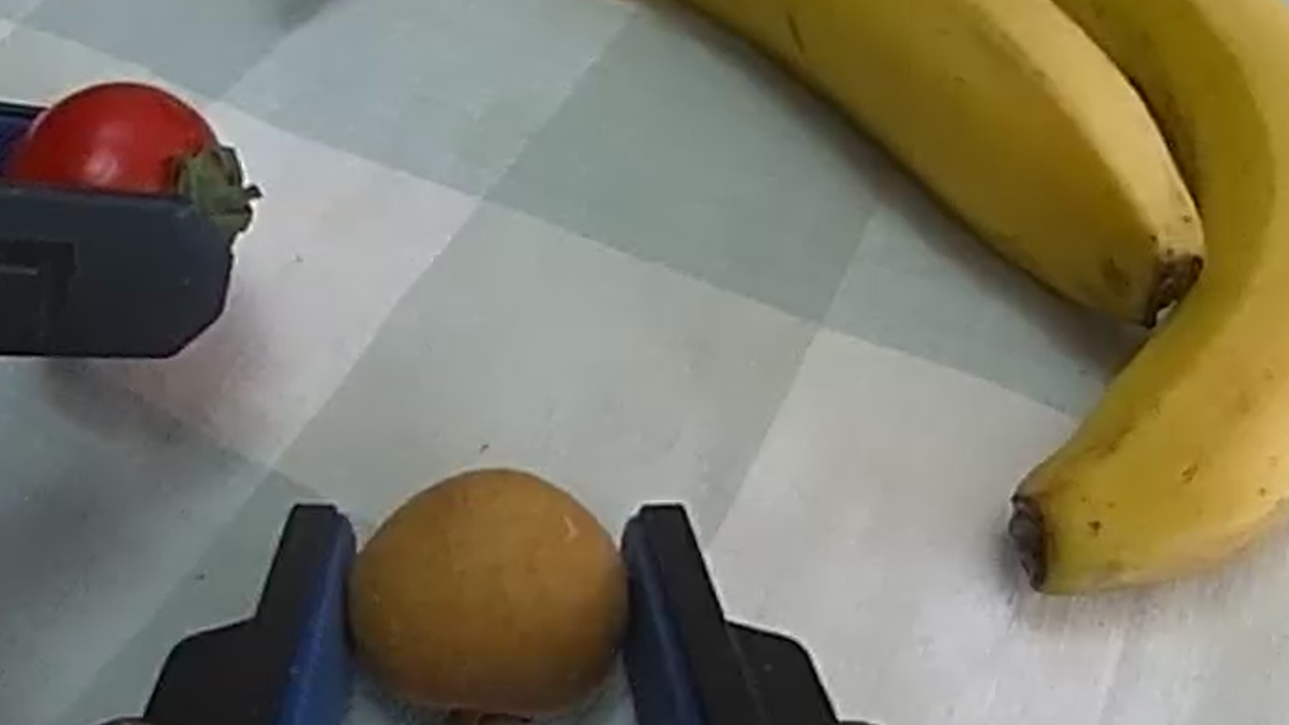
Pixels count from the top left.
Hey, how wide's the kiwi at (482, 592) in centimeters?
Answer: 2.6cm.
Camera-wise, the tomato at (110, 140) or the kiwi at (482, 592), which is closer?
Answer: The kiwi.
